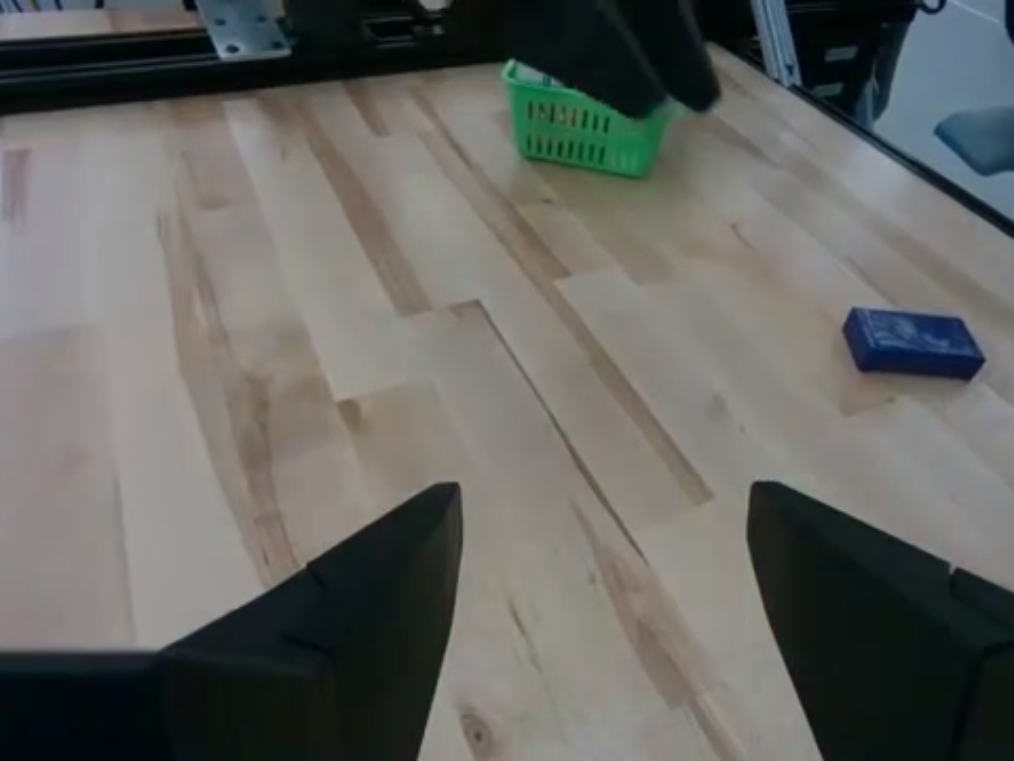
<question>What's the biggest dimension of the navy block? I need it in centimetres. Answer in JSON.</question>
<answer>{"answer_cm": 6.6}</answer>
